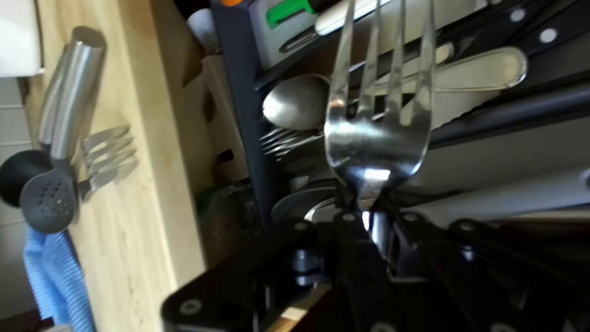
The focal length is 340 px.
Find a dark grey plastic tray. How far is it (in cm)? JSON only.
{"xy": [237, 92], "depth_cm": 38.2}
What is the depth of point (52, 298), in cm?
49.7
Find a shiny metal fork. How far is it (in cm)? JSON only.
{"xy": [378, 143], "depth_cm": 13.8}
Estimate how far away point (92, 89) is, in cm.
30.3
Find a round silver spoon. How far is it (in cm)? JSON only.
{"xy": [295, 102], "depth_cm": 32.6}
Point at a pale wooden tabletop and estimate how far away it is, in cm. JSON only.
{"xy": [117, 239], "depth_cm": 31.9}
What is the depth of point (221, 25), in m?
0.389
